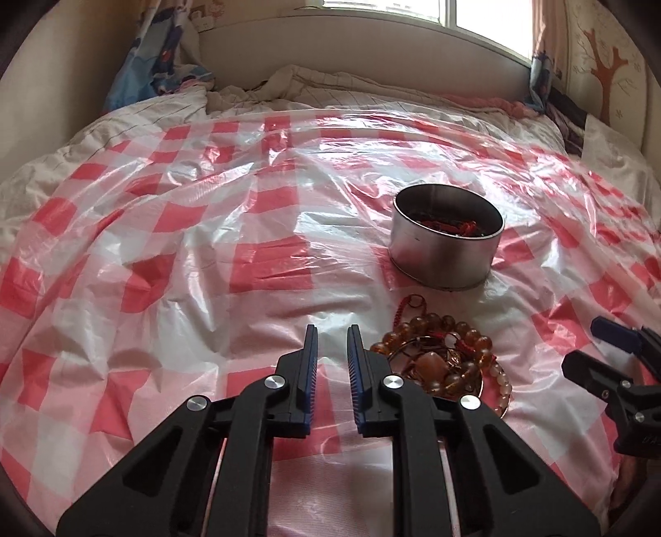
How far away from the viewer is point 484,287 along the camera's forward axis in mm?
179

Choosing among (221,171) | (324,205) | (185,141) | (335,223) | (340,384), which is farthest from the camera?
(185,141)

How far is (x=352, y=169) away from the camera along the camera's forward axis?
0.330 m

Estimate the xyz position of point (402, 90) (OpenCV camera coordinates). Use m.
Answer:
(0.293, -0.706, 0.796)

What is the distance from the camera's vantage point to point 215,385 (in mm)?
120

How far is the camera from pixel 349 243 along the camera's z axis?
0.210 meters

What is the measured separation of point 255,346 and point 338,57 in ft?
3.440

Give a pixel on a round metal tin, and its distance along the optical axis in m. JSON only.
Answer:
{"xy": [446, 235], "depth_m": 0.155}

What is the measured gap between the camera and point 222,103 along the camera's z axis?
2.087ft

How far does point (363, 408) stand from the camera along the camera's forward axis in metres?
0.070

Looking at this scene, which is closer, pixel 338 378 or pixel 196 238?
pixel 338 378

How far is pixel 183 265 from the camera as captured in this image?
176 millimetres

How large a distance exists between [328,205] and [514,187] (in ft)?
0.910

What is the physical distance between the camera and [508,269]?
18.9cm

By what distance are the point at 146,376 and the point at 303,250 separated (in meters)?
0.144

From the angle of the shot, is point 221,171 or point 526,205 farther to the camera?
point 221,171

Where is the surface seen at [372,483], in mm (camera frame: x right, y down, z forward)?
(19, 92, 80)

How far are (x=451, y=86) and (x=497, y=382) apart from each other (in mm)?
1178
